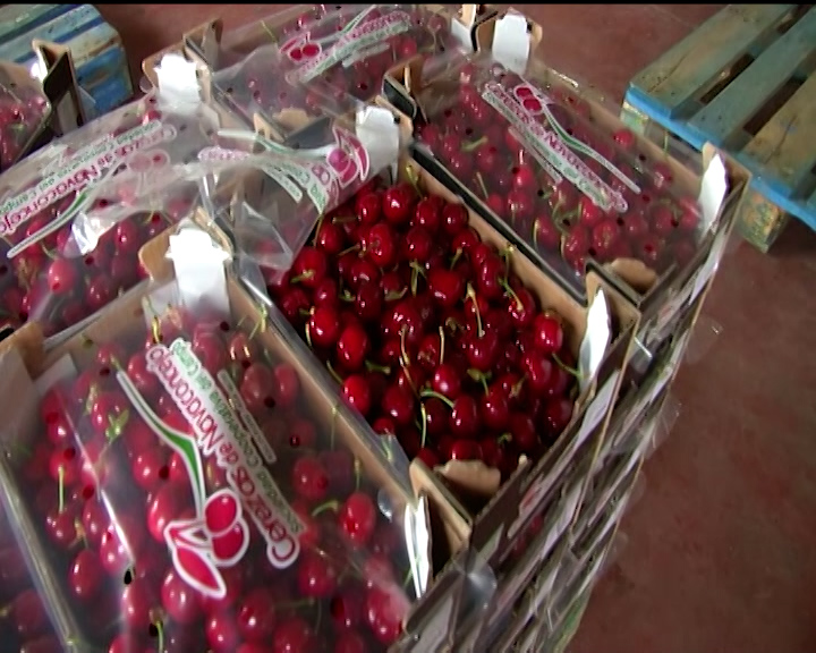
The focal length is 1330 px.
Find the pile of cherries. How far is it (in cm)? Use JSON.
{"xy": [153, 489], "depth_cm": 90.7}
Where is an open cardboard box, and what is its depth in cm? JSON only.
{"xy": [587, 422], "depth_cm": 97.8}
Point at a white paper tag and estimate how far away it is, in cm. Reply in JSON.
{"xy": [594, 339], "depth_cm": 100.4}
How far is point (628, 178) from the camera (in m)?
1.142
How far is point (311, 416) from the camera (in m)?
0.974
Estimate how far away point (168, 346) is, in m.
0.982
